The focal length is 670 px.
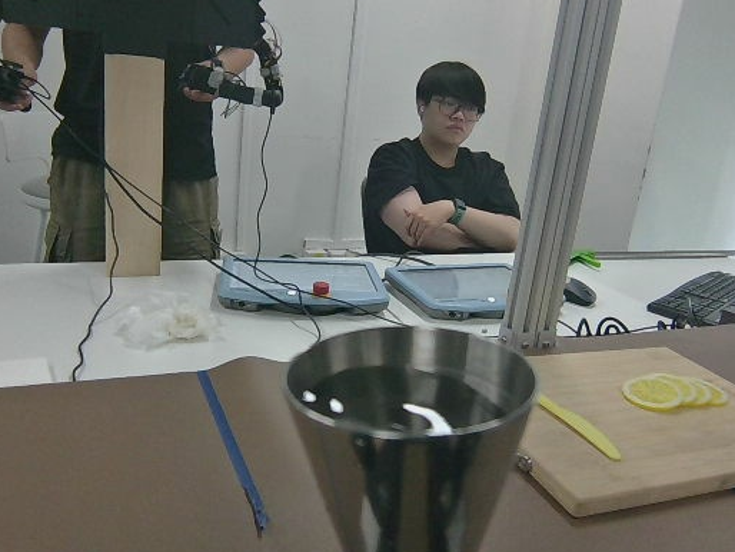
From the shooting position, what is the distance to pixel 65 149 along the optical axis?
4.793 feet

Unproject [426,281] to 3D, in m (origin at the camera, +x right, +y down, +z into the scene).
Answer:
(0.115, 0.010, 1.296)

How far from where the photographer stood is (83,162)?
57.19 inches

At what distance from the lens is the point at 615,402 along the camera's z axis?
0.677 metres

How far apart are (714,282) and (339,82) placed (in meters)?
1.611

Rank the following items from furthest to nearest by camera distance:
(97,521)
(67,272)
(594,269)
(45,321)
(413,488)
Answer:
(594,269) > (67,272) > (45,321) > (97,521) > (413,488)

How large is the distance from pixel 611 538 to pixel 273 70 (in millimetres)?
1027

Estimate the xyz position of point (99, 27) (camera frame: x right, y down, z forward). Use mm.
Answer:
(-439, -407, 1070)

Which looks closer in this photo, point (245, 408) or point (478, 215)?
point (245, 408)

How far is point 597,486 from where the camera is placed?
20.89 inches

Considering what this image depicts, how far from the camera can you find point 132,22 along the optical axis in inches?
42.72

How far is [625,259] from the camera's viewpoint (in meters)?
1.722

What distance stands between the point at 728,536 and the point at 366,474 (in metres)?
0.443

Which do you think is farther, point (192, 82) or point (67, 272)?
point (192, 82)

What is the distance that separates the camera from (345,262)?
1.332 metres

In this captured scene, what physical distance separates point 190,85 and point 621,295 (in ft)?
3.281

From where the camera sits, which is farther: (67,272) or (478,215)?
(478,215)

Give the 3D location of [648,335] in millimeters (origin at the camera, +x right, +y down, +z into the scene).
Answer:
(384, 81, 918)

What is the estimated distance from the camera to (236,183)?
8.397 feet

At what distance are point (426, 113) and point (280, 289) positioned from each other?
3.177 ft

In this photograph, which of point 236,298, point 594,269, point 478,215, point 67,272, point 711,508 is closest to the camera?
point 711,508

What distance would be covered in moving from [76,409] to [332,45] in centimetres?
221.9

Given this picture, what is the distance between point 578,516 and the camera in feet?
1.701
